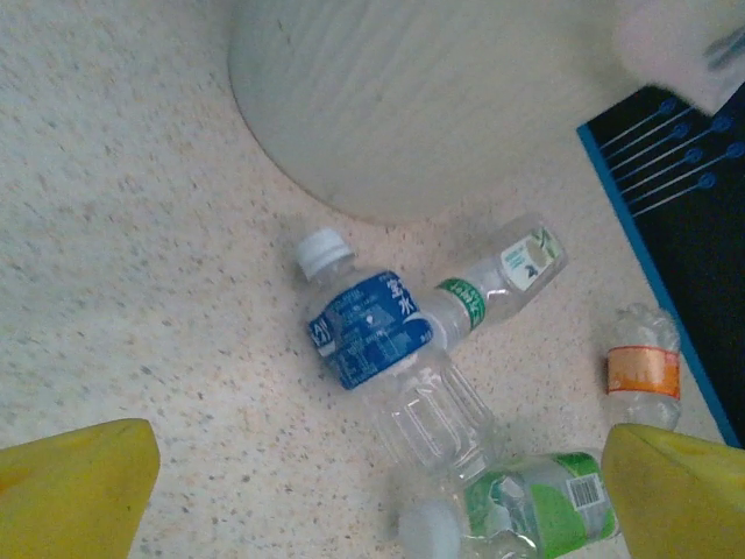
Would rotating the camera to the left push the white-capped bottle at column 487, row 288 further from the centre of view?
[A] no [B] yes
B
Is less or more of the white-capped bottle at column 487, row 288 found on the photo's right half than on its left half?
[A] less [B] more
B
